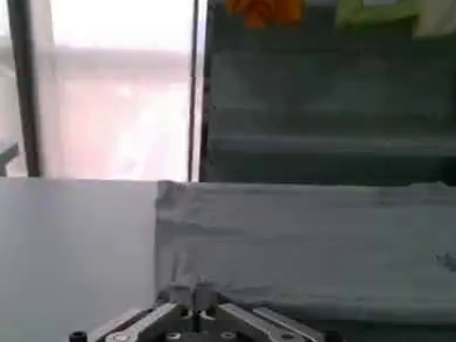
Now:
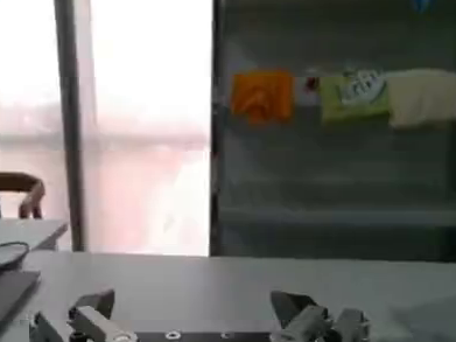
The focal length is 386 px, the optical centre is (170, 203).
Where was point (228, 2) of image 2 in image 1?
out of view
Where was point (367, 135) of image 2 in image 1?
[370, 57]
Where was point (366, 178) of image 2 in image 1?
[364, 106]
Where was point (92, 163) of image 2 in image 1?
[49, 86]
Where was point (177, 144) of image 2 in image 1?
[150, 64]
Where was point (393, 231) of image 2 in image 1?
[386, 167]
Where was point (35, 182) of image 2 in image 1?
out of view
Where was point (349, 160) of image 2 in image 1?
[347, 86]
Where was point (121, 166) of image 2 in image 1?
[84, 90]
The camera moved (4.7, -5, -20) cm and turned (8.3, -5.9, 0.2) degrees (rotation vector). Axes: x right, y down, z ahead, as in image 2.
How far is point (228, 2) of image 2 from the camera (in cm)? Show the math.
In image 1: out of view, so can't triangulate
Depth by eye ≈ 130.6 cm
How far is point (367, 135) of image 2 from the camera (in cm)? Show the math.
In image 1: (370, 57)
Lens distortion: small
With the camera's turn undone = (370, 57) rotated by (-8.3, 5.9, -0.2) degrees = (413, 111)
Parallax in x = 413 - 367 = 46 px
Pixels from centre = 413 - 170 = 243 px
Depth = (focal length × move right - pixels from centre × move ahead) / parallax = (386 × 4.7 - 243 × (-20)) / 46 = (1814.2 - (-4860)) / 46 = 6674.2 / 46 = 145.1 cm
